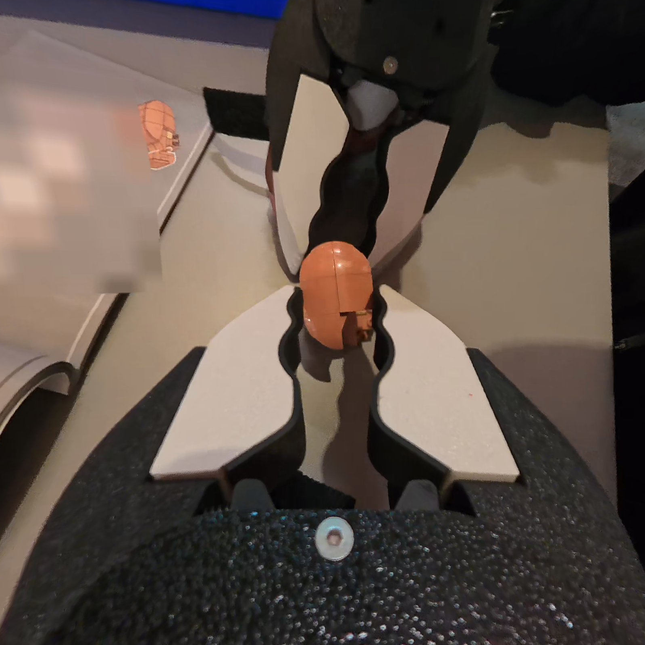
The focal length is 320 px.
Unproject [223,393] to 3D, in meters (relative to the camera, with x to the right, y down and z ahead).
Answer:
(-0.023, 0.017, 0.080)

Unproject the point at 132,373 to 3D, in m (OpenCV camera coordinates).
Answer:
(-0.096, 0.026, 0.172)

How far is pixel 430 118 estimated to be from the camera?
14.6cm

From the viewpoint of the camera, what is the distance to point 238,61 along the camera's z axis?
0.232m

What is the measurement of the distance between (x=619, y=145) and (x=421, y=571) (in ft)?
7.192

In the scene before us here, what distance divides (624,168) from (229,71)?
197.1 cm

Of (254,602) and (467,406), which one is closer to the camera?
(254,602)

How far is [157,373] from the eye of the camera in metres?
0.173

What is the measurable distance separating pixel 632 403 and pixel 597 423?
24 millimetres

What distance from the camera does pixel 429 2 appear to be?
0.123 m

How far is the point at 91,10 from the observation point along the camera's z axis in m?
0.224

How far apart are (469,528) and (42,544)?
0.220 ft

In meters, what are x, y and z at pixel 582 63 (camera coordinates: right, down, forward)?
(0.196, -0.195, 0.230)

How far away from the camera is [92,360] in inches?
6.71

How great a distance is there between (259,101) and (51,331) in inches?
6.30

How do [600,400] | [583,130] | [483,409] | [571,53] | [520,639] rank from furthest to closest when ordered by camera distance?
[583,130] → [571,53] → [600,400] → [483,409] → [520,639]

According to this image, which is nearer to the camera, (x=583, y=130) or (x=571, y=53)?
(x=571, y=53)

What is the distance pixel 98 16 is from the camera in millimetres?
223

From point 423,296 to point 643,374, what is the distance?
0.144 m

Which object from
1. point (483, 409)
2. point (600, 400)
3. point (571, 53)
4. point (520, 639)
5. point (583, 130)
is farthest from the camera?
point (583, 130)

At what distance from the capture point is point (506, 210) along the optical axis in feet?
0.763

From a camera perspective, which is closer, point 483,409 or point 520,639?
point 520,639

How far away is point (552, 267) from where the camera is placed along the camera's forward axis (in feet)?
0.739
